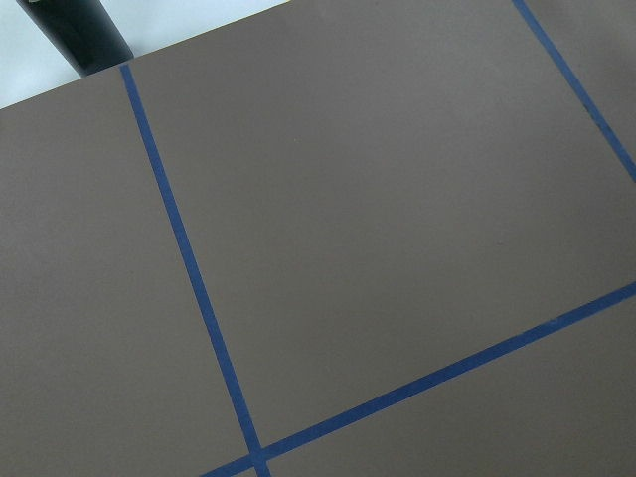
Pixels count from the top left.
The camera is separated from point (568, 281) by 15.5 in.
Along the camera's viewing axis, point (201, 56) is 18.6 in out.
From the lens, point (143, 97) is about 18.1 in away.
The distance between the lens and point (596, 99) is 17.4 in.
The camera is separated from point (203, 98) by 18.0 in.
Relative to the camera, point (316, 102) sits at a depth of 17.8 in.
The distance between the lens and point (581, 258) is 15.7 in.
